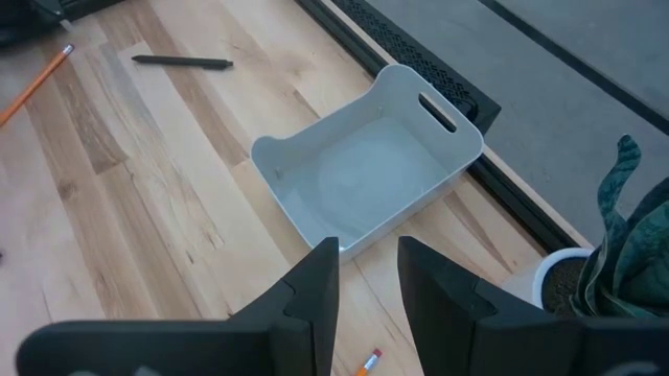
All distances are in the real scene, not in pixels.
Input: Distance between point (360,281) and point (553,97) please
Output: It's about 65.1 in.
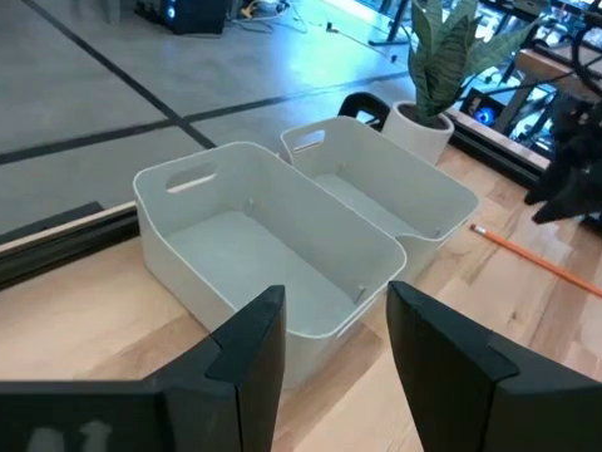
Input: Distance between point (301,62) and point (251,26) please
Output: It's about 33.4 in.
